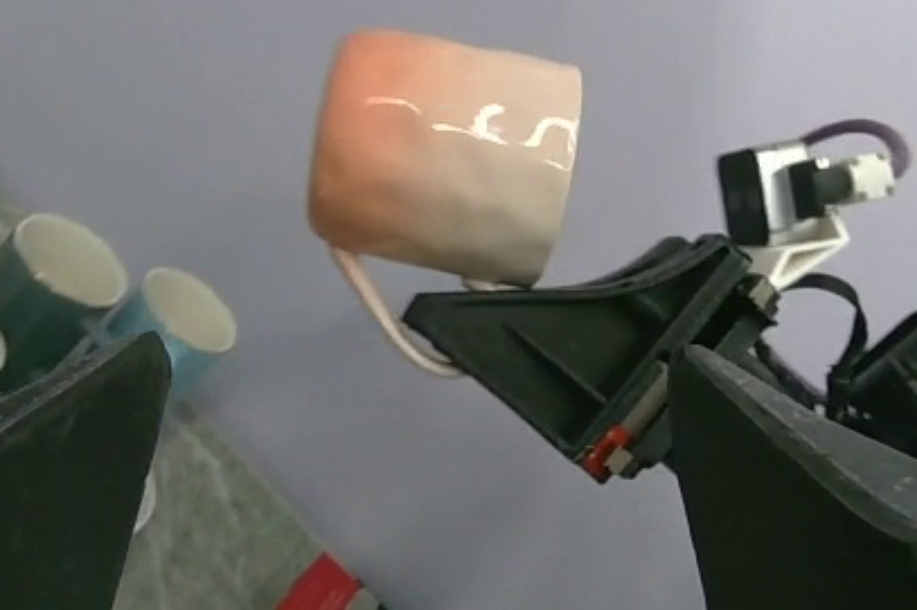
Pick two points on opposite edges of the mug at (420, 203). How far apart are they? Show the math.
Actual span: about 9.1 cm
Endpoints: (309, 181), (559, 231)
Span in pixels = sqrt((559 - 309)^2 + (231 - 181)^2) = 255 px
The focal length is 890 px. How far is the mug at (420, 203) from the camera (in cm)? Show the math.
Distance = focal length * actual span / span in pixels = 890 * 9.1 / 255 = 31.8 cm
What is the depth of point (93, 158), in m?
0.818
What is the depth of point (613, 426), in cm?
32.0
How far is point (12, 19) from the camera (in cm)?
81.6
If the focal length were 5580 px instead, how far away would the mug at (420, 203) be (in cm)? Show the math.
Distance = focal length * actual span / span in pixels = 5580 * 9.1 / 255 = 199.1 cm
